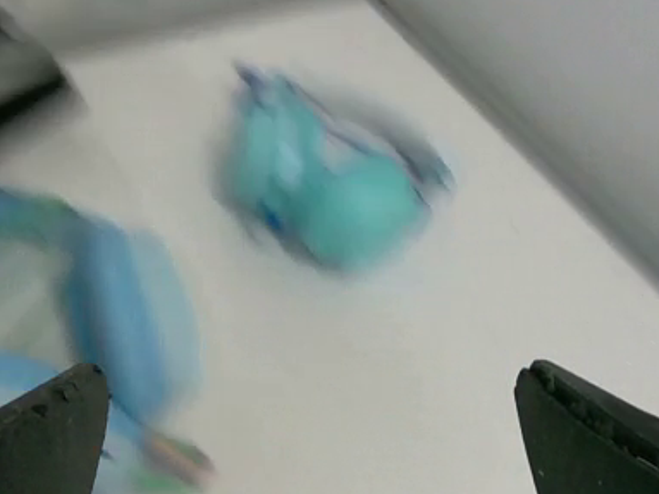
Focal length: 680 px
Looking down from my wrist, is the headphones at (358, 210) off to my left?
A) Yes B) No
B)
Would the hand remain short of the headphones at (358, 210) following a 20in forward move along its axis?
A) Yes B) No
B)
